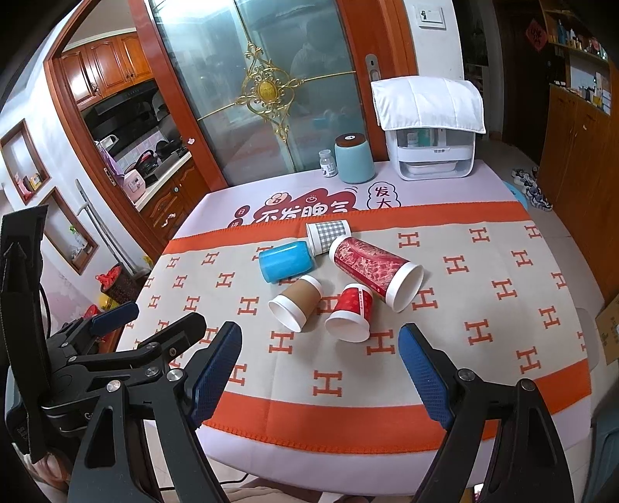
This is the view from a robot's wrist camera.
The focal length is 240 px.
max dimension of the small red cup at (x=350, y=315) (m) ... 0.099
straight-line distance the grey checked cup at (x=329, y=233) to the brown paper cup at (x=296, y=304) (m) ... 0.177
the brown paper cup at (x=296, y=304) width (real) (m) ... 0.064
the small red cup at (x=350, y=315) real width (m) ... 0.059
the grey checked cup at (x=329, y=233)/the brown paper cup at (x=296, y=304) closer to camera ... brown paper cup
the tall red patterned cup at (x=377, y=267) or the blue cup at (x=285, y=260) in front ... tall red patterned cup
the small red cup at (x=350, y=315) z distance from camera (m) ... 0.349
